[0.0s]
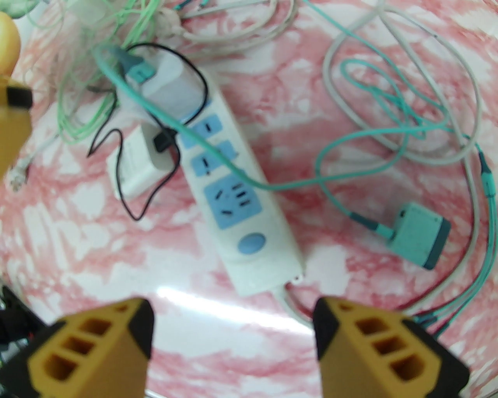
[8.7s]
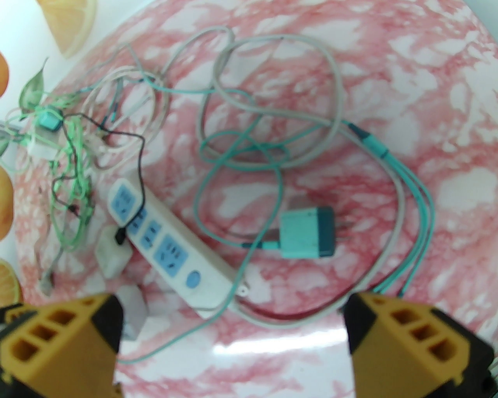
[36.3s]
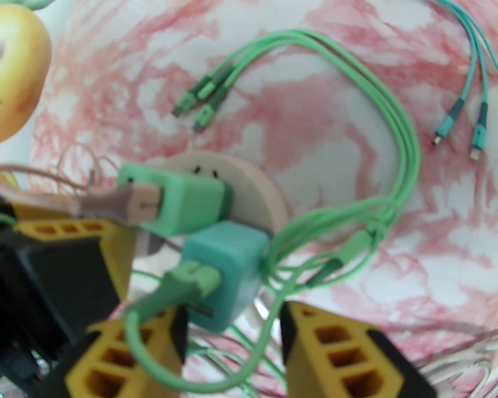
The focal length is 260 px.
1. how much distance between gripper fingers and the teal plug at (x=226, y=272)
1.9 cm
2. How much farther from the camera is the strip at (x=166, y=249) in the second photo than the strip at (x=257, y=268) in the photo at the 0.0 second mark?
7.5 cm
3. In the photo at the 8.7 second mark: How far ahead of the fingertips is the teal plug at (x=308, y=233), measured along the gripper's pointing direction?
10.2 cm
